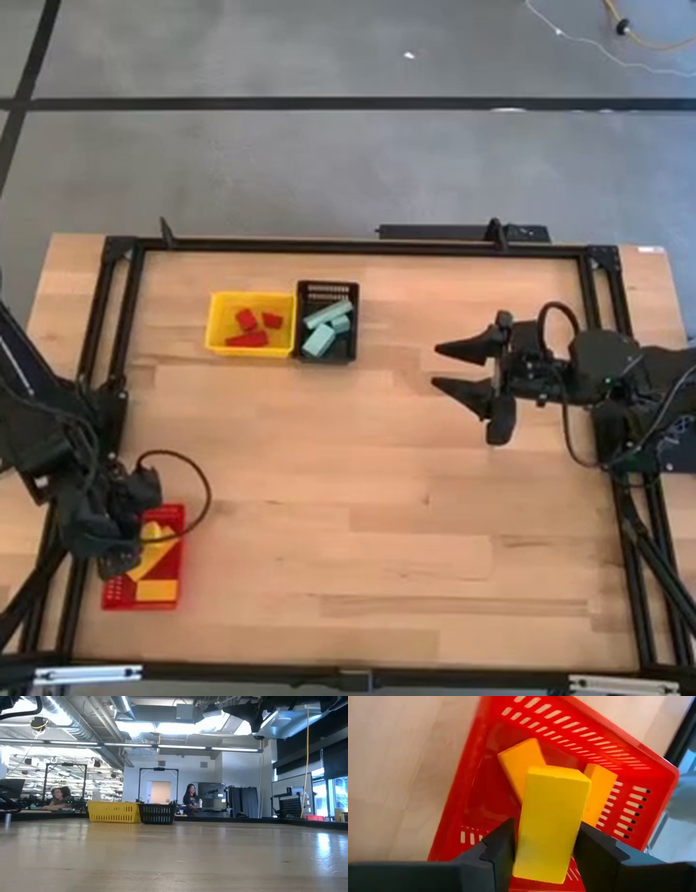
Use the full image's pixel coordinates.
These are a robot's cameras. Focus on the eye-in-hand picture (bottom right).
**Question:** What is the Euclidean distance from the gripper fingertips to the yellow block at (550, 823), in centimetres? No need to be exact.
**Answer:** Estimated at 3 centimetres.

